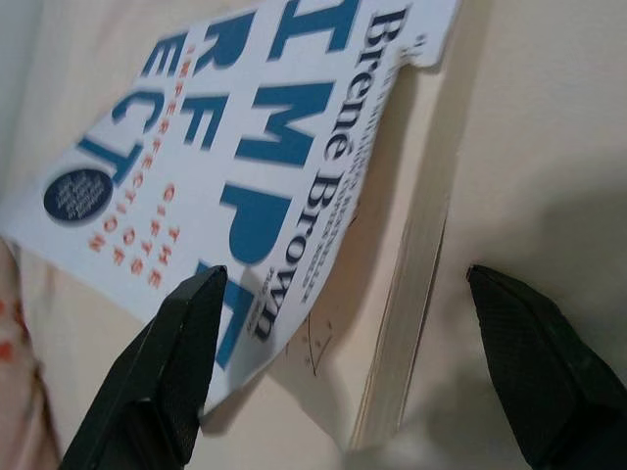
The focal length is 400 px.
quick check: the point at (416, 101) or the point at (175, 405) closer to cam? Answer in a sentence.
In the comparison between the point at (416, 101) and the point at (175, 405), the closer to the camera is the point at (175, 405).

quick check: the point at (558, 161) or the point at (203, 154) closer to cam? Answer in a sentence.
In the comparison between the point at (558, 161) and the point at (203, 154), the closer to the camera is the point at (558, 161).

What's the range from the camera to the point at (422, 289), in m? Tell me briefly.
The depth of the point at (422, 289) is 0.106 meters.

